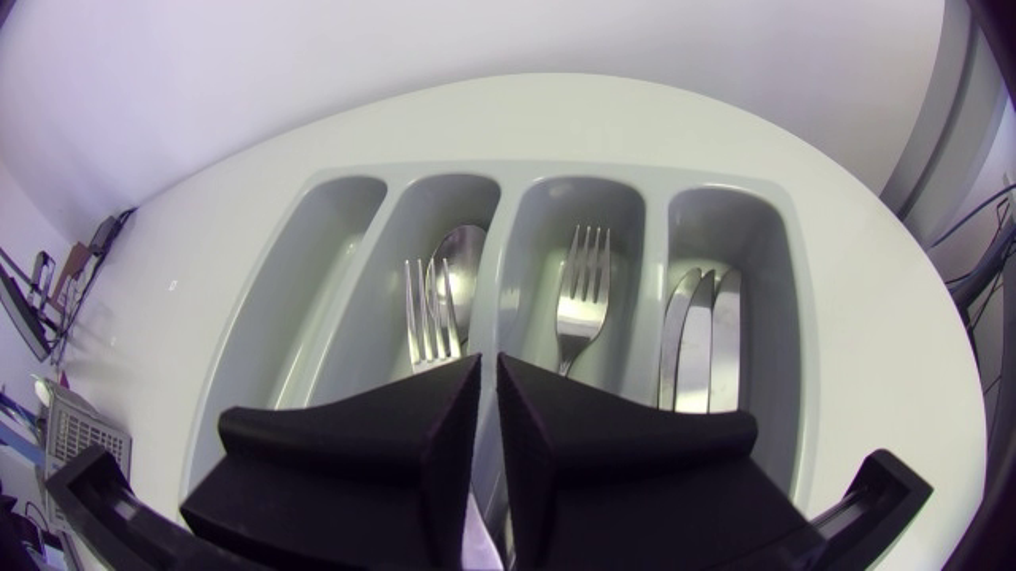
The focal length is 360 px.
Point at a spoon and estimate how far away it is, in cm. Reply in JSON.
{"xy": [461, 248], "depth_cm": 19.2}
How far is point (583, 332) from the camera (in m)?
0.17
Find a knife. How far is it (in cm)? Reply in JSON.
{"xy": [696, 333], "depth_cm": 15.3}
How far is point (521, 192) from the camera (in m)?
0.16
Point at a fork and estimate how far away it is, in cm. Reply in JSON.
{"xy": [583, 294], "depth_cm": 17.4}
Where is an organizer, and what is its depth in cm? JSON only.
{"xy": [505, 199], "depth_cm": 16.0}
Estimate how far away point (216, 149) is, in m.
0.50
